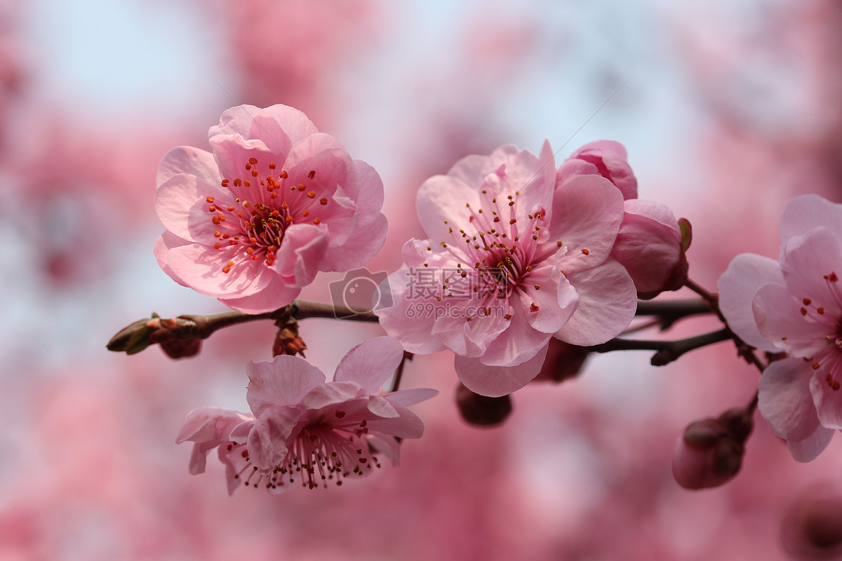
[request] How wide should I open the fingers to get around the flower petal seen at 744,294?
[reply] 1 cm
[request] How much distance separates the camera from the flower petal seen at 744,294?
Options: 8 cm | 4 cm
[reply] 8 cm
